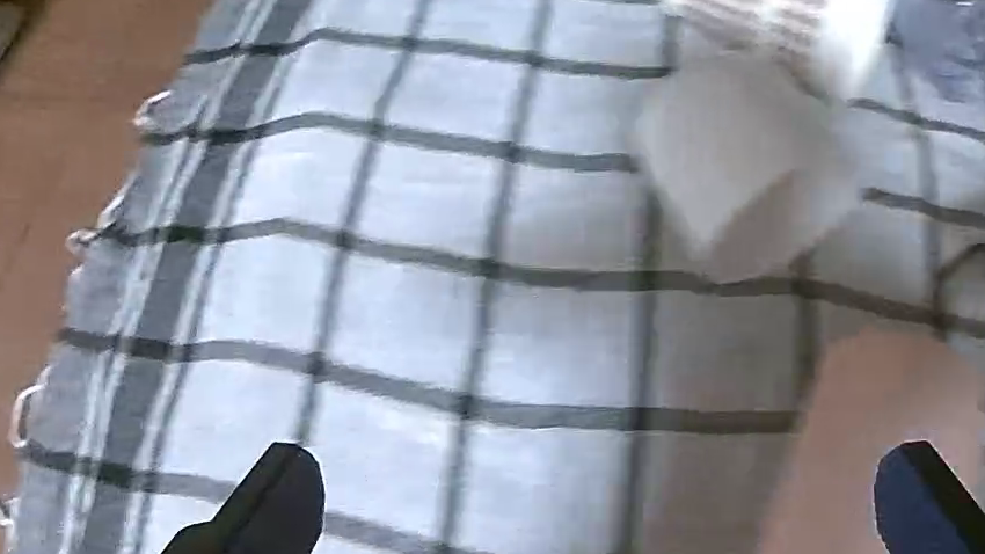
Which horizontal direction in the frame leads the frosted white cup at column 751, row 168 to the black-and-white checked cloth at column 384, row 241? left
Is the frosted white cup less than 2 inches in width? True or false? false
